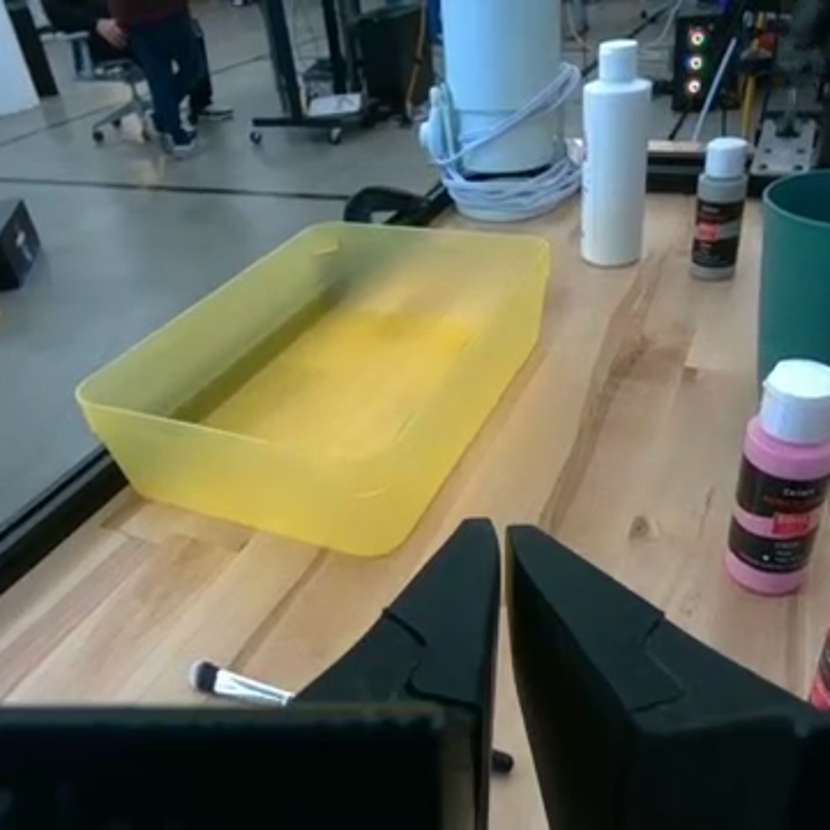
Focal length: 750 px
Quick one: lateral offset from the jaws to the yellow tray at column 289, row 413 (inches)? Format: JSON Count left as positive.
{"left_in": 3.9}
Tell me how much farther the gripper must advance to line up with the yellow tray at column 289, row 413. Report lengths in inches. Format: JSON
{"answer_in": 13.6}
